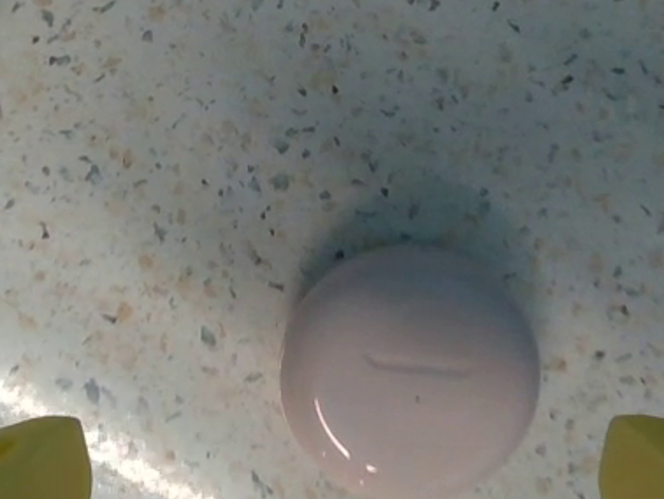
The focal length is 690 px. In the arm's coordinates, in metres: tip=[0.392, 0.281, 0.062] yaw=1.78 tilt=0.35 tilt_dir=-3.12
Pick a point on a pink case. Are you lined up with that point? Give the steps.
Pink case: at (411, 371)
Where the gripper would land: (330, 368)
Error right in the picture: about 0.014 m
Error up in the picture: about 0.000 m
Picture right, in the arm's axes = (cos(yaw), sin(yaw)) = (cos(1.78), sin(1.78)) = (-0.208, 0.978)
Picture up, in the arm's axes = (-sin(yaw), cos(yaw)) = (-0.978, -0.208)
Move = error right * picture right + error up * picture up = 0.014 * (-0.208, 0.978) + 0.000 * (-0.978, -0.208) = (-0.003, 0.014) m
Target = tip + move = (0.392, 0.281) + (-0.003, 0.014) = (0.389, 0.295) m
Distance to move = sqrt((-0.003)^2 + 0.014^2) = 0.014 m
Lined up (within 0.02 m)? 0.014 < 0.02, so yes
